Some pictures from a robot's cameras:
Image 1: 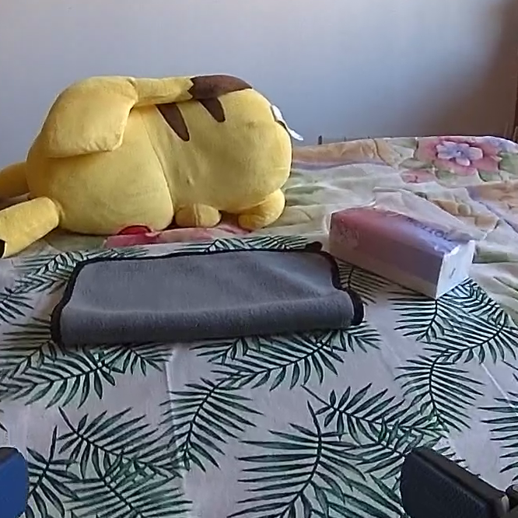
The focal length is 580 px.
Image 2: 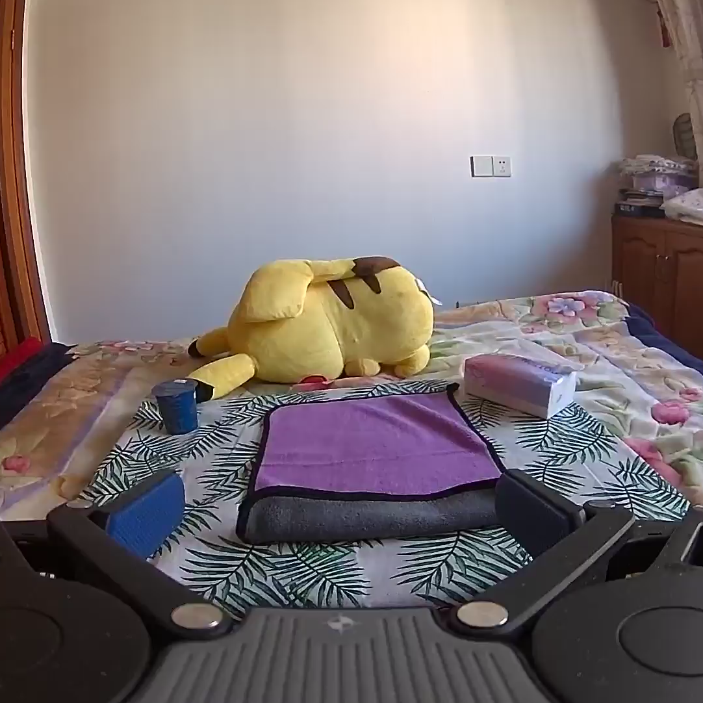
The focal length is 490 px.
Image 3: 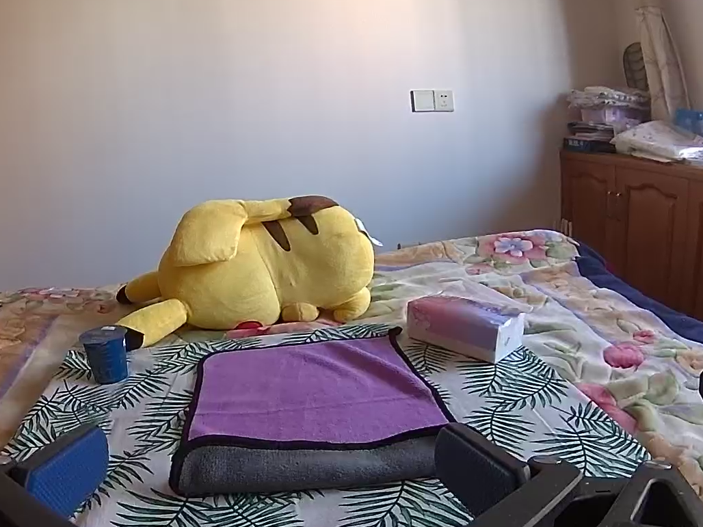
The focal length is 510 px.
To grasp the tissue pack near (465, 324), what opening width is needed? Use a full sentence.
Width-wise, the tissue pack near (465, 324) comes in at 77 millimetres.
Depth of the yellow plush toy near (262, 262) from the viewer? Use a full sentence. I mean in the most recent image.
The camera is separated from the yellow plush toy near (262, 262) by 882 millimetres.
